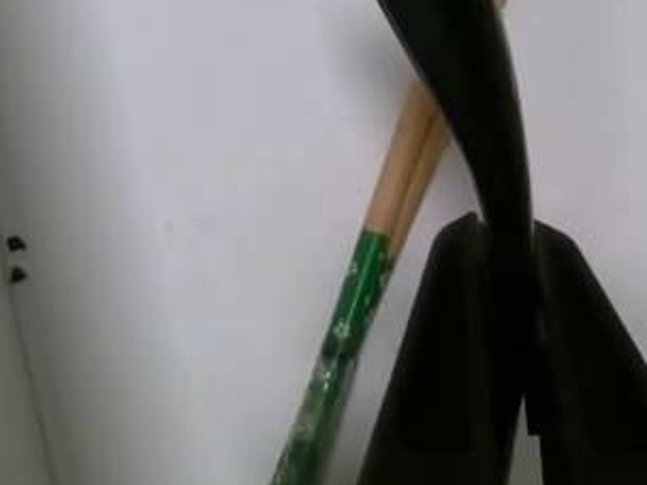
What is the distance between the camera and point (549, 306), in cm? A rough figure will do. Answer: 9cm.
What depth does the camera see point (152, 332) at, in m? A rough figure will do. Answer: 0.17m.
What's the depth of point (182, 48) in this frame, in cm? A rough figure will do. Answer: 17cm.
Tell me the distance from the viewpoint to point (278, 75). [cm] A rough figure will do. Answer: 16cm.
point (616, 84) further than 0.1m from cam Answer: Yes.
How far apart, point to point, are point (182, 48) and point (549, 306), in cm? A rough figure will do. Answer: 11cm.
